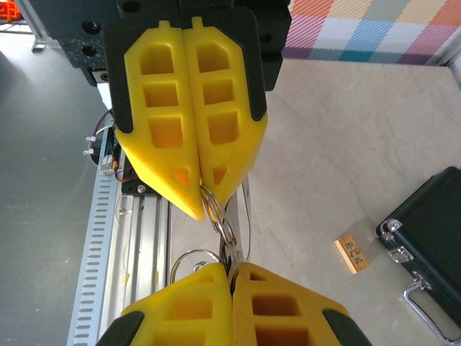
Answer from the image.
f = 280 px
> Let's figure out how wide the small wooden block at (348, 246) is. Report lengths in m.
About 0.03 meters
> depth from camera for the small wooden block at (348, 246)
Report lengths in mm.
About 483 millimeters
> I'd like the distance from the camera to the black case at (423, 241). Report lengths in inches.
About 18 inches
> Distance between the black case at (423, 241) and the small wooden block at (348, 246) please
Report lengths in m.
About 0.11 meters
